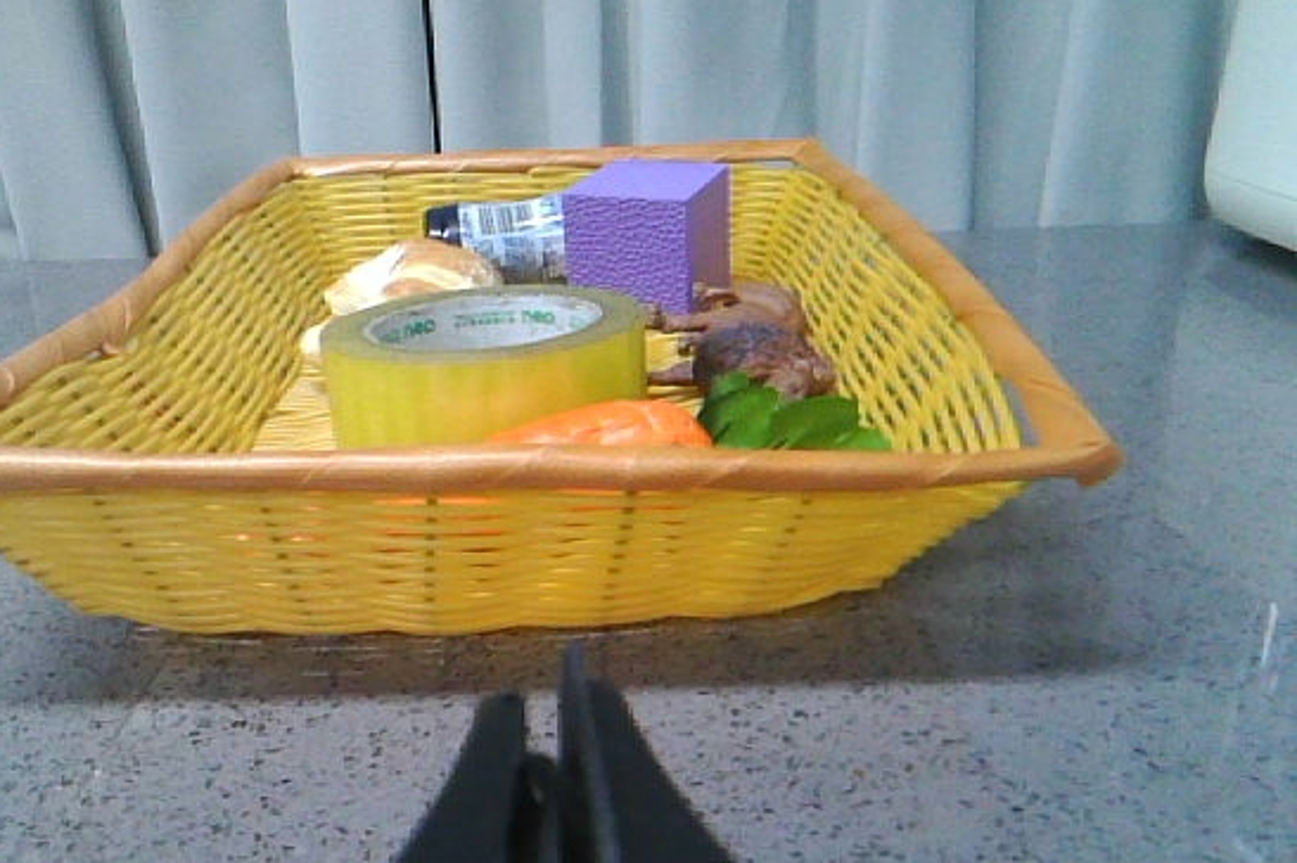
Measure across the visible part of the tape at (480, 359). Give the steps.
Real size ≈ 10.2 cm
Opposite edges: (327, 389), (643, 338)
Size in the image = √((643 − 327)² + (389 − 338)²) = 320 px
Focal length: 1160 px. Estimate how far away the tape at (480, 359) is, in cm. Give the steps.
Depth = focal length × real size ÷ size in the image = 1160 × 10.2 ÷ 320 = 37.0 cm
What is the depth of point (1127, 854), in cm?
23.2
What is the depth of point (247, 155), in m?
0.752
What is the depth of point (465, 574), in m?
0.290
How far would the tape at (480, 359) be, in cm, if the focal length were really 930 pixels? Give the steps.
Depth = focal length × real size ÷ size in the image = 930 × 10.2 ÷ 320 = 29.6 cm
